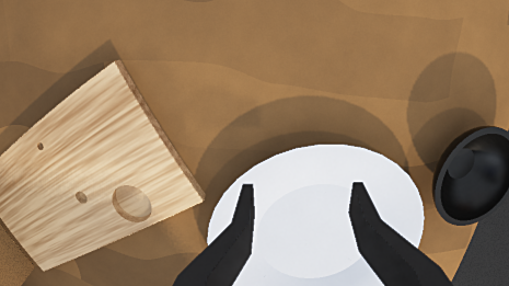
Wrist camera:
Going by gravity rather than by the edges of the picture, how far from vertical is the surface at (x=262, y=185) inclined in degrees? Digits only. 67
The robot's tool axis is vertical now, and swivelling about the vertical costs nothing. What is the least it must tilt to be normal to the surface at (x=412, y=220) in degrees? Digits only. 23
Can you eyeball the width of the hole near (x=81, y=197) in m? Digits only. 0.01
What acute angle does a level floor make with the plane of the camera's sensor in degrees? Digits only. 21
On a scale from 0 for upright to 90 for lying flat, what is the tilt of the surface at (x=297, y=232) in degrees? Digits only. 90
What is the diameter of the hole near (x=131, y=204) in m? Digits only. 0.03
